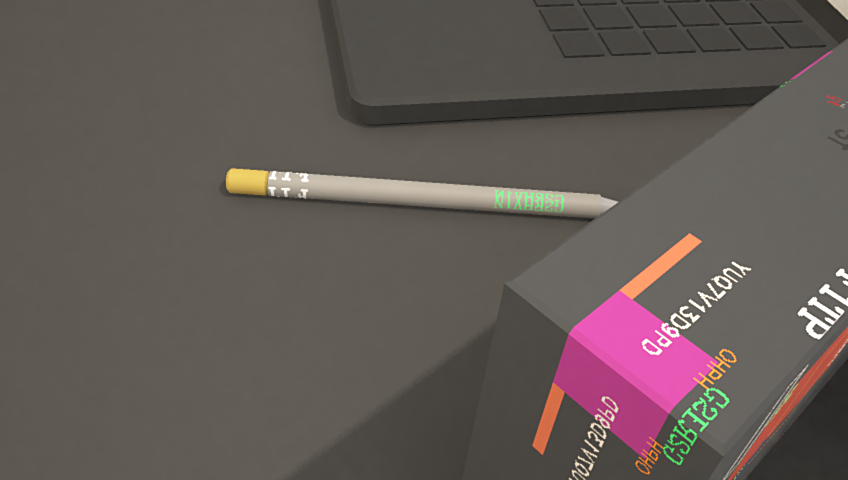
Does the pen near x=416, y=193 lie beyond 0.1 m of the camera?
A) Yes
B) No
A
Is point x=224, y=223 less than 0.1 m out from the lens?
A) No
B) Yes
A
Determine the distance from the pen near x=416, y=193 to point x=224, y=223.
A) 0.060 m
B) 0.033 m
A
